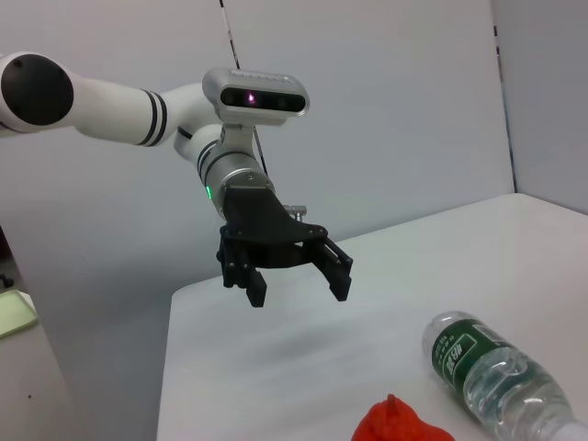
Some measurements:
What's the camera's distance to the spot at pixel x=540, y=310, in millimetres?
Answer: It's about 578mm away.
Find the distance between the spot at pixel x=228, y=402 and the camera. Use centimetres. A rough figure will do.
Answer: The depth is 55cm.
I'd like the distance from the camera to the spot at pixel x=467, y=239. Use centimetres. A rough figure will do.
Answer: It's 81cm away.
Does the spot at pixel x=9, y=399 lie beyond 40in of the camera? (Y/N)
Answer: Y
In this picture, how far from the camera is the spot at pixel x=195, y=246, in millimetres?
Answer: Around 912mm.
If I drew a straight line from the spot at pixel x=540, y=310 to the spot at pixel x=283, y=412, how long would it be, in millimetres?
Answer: My estimate is 283mm.
